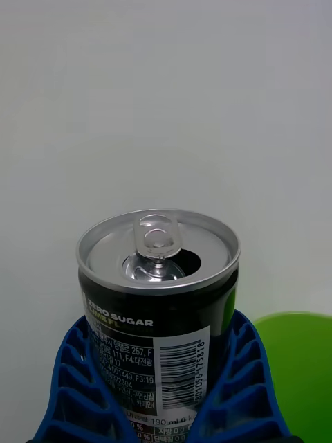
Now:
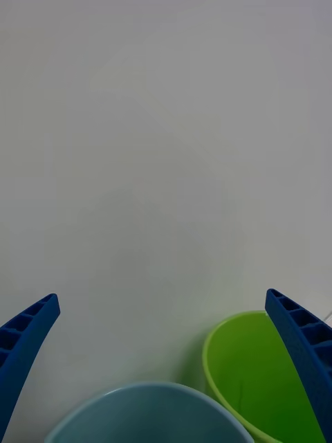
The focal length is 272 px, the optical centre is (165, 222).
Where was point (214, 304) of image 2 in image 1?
[240, 307]
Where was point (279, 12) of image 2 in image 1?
out of view
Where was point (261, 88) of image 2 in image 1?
[273, 81]
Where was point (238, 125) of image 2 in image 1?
[253, 123]
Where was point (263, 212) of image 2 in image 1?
[285, 209]
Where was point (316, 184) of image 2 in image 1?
out of view
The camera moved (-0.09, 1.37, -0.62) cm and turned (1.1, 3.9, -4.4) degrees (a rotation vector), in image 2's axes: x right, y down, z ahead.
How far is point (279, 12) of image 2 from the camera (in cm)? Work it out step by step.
In image 1: out of view, so can't triangulate
Depth ~ 29.6 cm
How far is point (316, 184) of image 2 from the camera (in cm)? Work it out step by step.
In image 1: out of view, so can't triangulate
Depth ~ 44.4 cm
